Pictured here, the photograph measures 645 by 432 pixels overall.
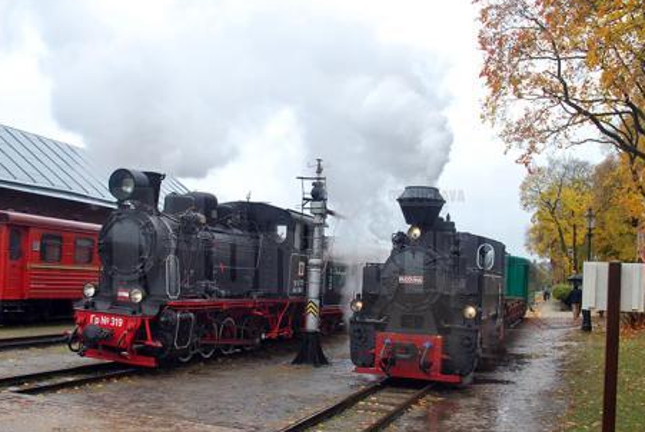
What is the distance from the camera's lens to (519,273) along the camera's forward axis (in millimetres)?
27721

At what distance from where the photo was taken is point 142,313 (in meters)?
11.2

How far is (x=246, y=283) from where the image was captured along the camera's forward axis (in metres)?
14.9

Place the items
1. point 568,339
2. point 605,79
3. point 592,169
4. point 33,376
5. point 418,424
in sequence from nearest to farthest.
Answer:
1. point 418,424
2. point 33,376
3. point 605,79
4. point 568,339
5. point 592,169

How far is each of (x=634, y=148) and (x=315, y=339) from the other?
13.3 metres

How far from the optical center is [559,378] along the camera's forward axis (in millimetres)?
12870

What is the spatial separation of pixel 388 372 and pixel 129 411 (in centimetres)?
443

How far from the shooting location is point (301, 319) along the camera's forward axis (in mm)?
17415

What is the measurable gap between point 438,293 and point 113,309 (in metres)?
5.67

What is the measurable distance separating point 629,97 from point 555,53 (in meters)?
2.71

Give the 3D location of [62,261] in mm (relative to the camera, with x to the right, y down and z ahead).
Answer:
(-7209, 1251, 18209)

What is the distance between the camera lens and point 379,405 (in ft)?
31.1

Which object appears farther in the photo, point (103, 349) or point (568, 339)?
point (568, 339)

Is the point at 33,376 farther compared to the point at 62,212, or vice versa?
the point at 62,212

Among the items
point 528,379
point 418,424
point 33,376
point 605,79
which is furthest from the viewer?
point 605,79

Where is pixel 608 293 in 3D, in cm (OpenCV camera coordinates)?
(256, 70, 595)

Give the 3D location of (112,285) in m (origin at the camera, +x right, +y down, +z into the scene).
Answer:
(-3.86, 1.28, 12.07)

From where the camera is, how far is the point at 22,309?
17412 mm

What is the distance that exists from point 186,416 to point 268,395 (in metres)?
1.98

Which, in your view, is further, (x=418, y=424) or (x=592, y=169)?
(x=592, y=169)

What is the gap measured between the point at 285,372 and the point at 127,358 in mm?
2871

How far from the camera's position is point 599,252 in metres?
41.2

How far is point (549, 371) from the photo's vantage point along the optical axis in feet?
45.4
